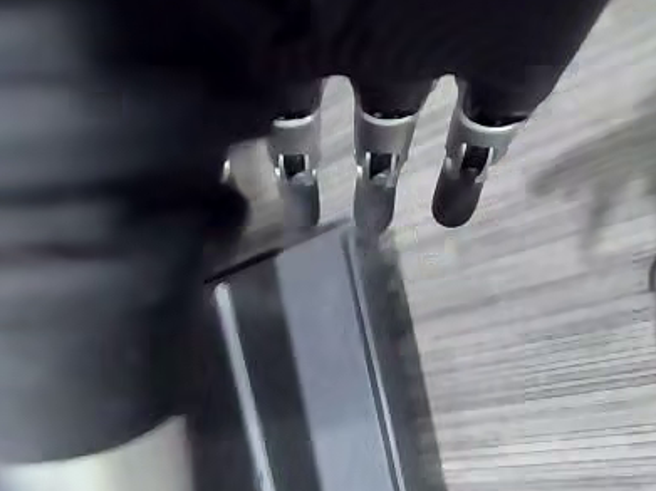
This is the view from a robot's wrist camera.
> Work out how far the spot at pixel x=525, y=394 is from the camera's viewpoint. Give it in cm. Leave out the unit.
59.4
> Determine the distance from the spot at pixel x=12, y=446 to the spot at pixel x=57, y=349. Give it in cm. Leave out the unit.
2.1
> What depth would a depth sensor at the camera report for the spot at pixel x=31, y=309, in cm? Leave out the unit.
5.8
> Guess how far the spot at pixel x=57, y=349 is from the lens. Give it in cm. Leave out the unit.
6.2
